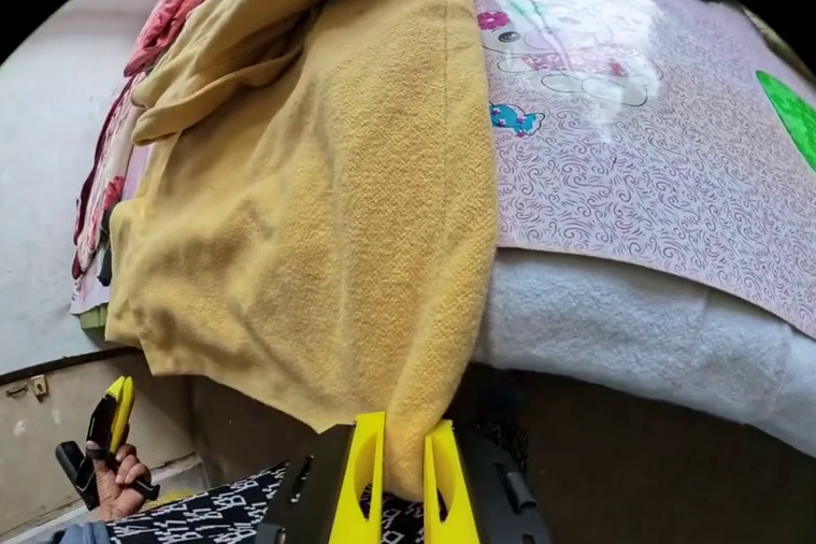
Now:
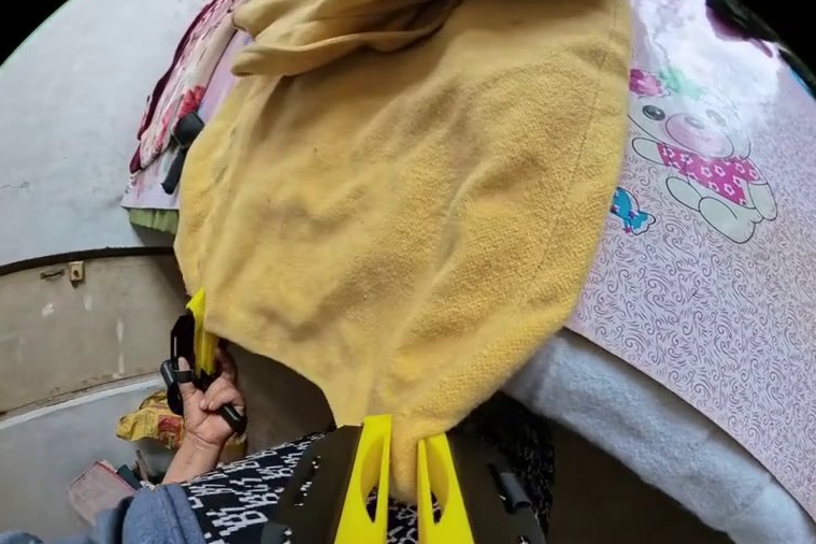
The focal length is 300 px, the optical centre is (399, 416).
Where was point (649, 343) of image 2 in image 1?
[591, 225]
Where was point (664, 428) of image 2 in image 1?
[653, 316]
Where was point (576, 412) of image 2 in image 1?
[543, 341]
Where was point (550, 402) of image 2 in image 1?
[509, 341]
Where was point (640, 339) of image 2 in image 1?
[579, 225]
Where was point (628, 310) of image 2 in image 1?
[553, 203]
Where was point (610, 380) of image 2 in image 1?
[565, 284]
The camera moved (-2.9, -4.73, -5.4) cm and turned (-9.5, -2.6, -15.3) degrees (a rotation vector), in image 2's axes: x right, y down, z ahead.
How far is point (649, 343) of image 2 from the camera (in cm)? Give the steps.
In image 1: (591, 225)
Lens distortion: too large to triangulate
Estimated depth ≈ 16.8 cm
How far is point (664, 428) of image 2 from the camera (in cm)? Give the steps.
In image 1: (653, 316)
Lens distortion: too large to triangulate
Estimated depth ≈ 17.6 cm
